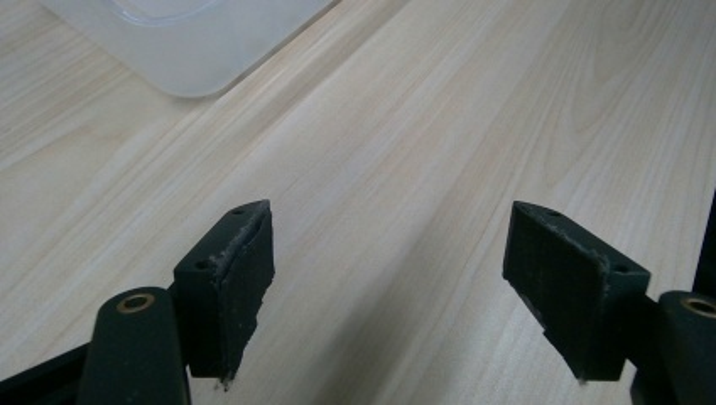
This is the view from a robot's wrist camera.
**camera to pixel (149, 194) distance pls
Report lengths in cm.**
15.4cm

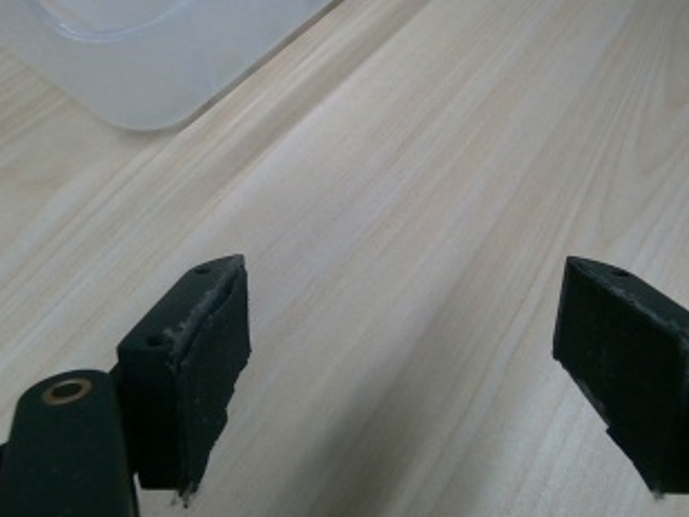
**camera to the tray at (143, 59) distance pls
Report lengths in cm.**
14.7cm

